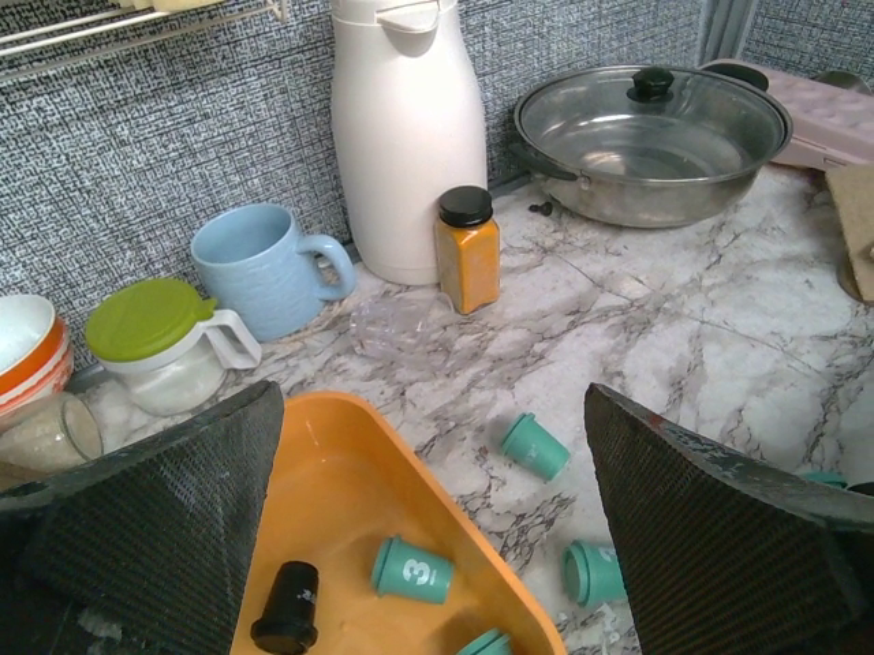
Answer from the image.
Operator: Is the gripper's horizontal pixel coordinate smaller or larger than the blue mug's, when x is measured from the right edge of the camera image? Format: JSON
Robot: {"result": "smaller"}
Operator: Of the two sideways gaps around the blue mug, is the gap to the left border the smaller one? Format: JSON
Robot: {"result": "yes"}
